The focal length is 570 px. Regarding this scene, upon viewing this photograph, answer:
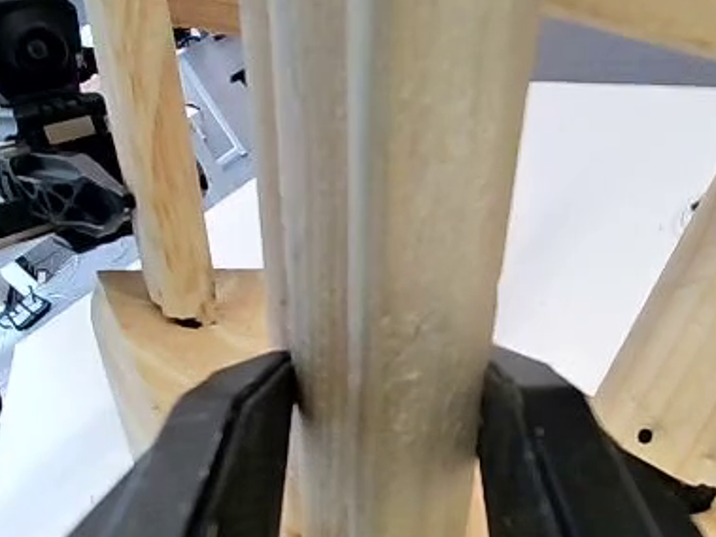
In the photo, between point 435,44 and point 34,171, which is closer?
point 435,44

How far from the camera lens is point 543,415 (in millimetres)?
71

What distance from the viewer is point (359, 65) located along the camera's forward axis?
0.071 meters

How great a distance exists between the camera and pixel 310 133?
7.7 cm

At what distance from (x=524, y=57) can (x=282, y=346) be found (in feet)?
0.201

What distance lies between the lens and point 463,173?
0.073 metres

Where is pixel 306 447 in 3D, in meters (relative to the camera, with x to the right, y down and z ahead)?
(-0.009, 0.031, 0.098)

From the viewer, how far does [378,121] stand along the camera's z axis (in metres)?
0.072

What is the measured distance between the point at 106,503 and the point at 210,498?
0.036 ft

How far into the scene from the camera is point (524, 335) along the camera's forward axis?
34.6 centimetres

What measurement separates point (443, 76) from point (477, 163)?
0.037ft

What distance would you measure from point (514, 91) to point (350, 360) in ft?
0.141

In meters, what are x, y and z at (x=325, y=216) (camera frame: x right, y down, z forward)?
(-0.004, -0.007, 0.079)

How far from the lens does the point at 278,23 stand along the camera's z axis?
0.078m

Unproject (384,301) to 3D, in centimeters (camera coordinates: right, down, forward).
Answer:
(0.4, 0.5, 7.8)

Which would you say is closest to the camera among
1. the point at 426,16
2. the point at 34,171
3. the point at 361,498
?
the point at 426,16

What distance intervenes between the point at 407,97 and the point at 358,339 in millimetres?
33

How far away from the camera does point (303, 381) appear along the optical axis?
92mm

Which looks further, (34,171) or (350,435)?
(34,171)

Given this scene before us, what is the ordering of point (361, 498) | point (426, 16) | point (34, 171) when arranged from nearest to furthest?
point (426, 16) < point (361, 498) < point (34, 171)

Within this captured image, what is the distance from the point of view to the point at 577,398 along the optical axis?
2.91 inches

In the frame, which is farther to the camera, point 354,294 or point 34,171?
point 34,171
